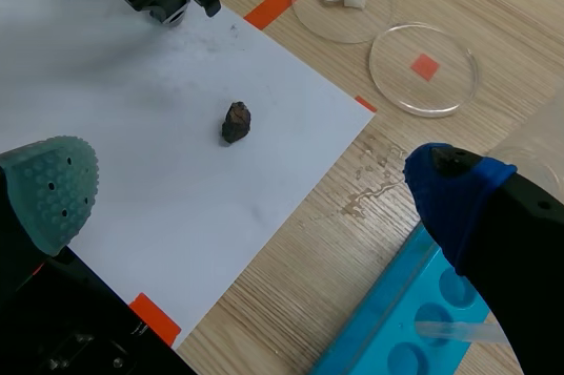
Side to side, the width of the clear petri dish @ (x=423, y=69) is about 9.4 cm.
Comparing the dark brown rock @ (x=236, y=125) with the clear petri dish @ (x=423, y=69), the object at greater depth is the clear petri dish.
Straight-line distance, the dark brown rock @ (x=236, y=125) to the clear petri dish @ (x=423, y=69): 16.7 cm.
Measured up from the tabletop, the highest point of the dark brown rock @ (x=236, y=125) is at 2.0 cm.
